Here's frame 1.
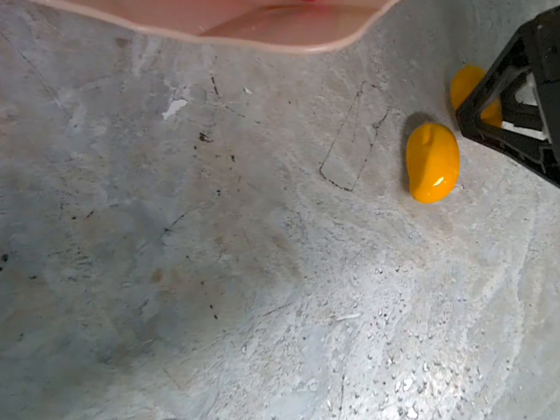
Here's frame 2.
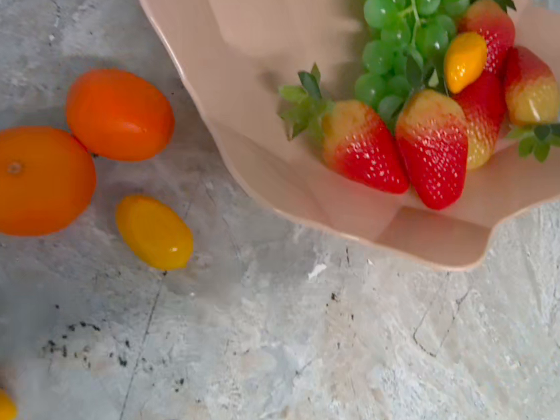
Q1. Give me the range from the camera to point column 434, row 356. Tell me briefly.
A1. Maybe 256 millimeters.

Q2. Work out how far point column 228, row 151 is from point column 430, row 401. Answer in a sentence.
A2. That's roughly 172 millimeters.

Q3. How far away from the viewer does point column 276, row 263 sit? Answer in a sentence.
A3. Point column 276, row 263 sits about 249 millimeters away.

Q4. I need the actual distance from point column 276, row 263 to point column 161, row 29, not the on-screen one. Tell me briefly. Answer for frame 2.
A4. Roughly 117 millimeters.

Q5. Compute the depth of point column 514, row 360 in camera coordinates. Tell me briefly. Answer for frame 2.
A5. Around 265 millimeters.

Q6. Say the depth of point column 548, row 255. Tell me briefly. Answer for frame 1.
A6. 231 millimeters or so.

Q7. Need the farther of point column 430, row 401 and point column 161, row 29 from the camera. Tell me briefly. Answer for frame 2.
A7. Probably point column 430, row 401.

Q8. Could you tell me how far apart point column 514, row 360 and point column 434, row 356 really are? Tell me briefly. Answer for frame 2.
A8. roughly 60 millimeters

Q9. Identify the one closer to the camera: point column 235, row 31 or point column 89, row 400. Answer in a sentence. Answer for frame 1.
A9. It's point column 235, row 31.

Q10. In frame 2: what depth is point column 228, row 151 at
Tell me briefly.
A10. Looks like 190 millimeters.

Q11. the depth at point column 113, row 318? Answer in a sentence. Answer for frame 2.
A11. It's roughly 229 millimeters from the lens.

